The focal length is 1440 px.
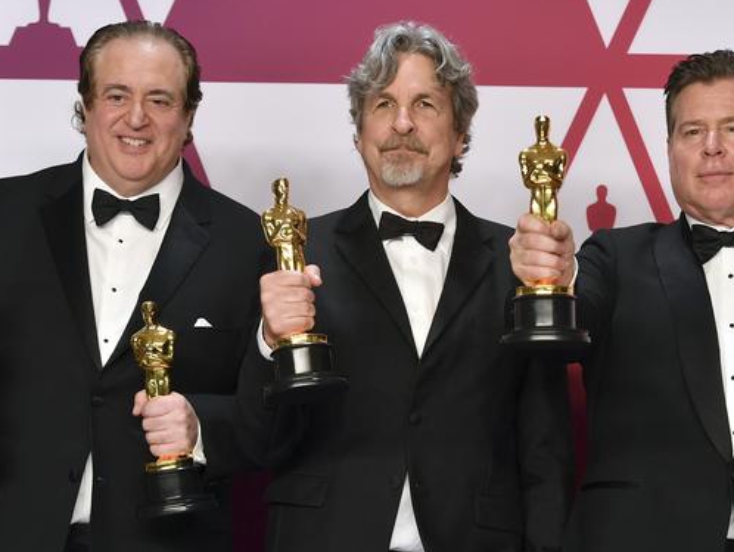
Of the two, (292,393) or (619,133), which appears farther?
(619,133)

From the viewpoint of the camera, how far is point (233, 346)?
345cm

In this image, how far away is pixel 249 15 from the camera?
4407 mm

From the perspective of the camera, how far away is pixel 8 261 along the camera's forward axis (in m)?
3.46

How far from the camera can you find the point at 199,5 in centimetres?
441

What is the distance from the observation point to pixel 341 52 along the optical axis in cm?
441

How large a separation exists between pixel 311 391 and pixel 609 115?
1782 mm

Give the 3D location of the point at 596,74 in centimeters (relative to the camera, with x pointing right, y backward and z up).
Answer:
(69, -435, 61)

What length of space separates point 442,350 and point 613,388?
40cm

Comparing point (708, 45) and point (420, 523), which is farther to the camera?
point (708, 45)

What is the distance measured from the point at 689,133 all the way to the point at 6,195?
65.5 inches

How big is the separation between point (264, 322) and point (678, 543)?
1019 mm

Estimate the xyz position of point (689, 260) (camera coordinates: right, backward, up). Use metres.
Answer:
(0.75, -3.35, 0.04)

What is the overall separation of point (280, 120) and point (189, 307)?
45.2 inches

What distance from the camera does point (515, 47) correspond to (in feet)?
14.3

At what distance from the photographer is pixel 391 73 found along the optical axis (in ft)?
11.2

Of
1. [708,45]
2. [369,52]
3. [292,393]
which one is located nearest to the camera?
[292,393]

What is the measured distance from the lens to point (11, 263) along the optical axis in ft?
11.3

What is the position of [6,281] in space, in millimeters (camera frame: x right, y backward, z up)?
(-860, -3437, -12)

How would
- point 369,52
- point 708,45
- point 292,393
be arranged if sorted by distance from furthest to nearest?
point 708,45
point 369,52
point 292,393

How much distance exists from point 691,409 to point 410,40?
1.09 m

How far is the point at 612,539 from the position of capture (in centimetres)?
314
